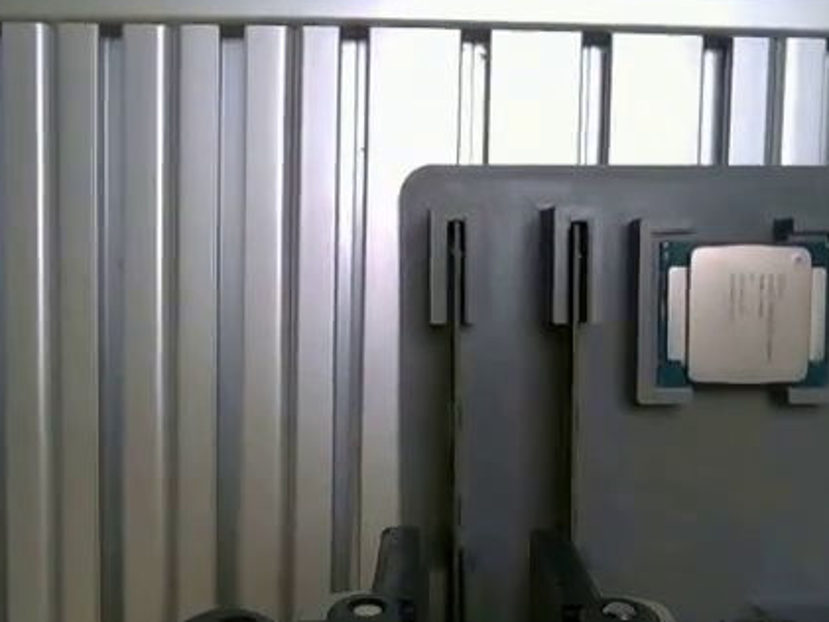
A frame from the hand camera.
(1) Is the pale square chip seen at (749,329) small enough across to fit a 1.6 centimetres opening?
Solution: no
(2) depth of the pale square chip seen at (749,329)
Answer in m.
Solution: 0.235 metres
